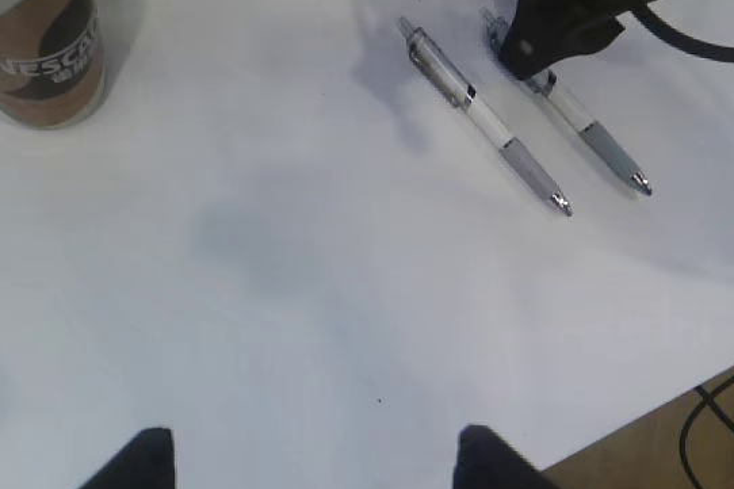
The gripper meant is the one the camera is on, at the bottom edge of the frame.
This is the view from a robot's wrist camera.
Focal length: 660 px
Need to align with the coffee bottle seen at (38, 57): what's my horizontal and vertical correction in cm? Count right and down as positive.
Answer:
[-11.1, -6.7]
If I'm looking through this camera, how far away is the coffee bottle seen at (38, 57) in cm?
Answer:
27.2
